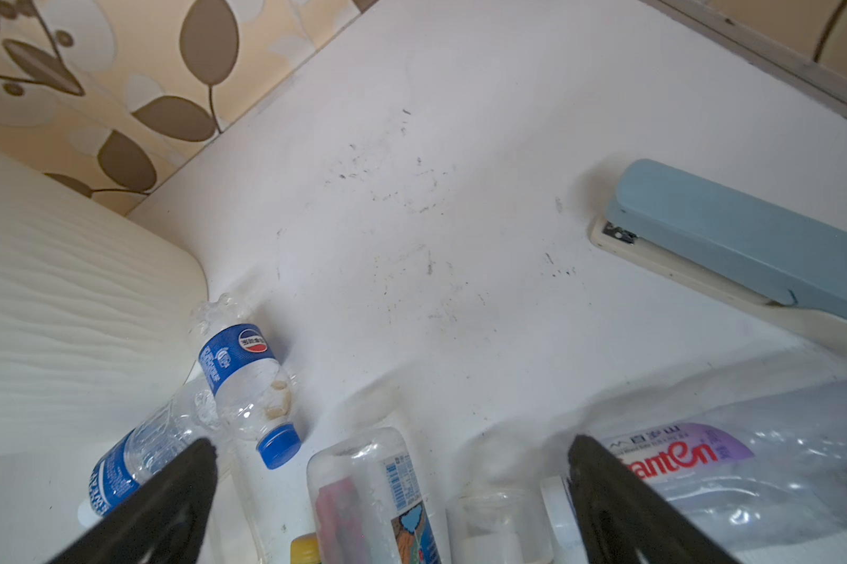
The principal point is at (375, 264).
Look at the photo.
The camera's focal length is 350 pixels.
Compute the position of the labelled bottle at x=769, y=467 relative to the camera in cm. Axis convention: x right, y down, z forward.
(17.4, 9.0, 16.2)
